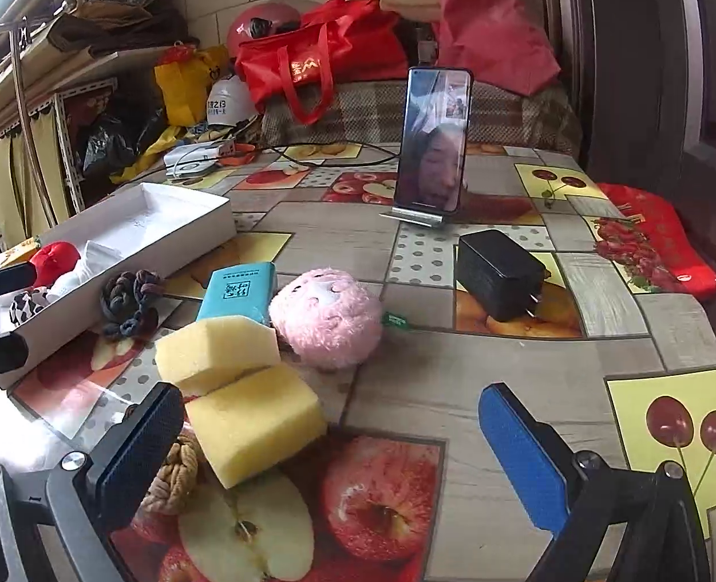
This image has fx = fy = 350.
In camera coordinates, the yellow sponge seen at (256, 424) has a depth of 14 centimetres.
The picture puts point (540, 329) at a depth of 22 centimetres.
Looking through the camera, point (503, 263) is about 23 centimetres away.
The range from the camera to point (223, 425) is 14 centimetres.
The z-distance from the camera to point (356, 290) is 20 centimetres.
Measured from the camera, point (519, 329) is 22 centimetres away.
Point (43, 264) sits 25 centimetres from the camera.
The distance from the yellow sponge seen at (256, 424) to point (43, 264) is 30 centimetres.
